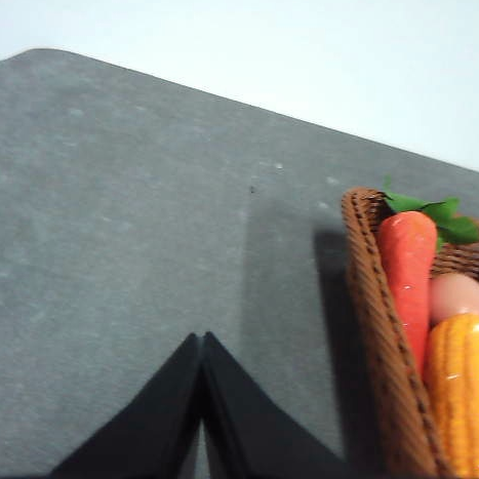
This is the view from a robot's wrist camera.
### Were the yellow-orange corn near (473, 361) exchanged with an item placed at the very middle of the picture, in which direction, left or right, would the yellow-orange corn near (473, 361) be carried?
Left.

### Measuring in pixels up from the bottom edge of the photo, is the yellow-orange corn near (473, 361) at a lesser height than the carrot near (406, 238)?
Yes.

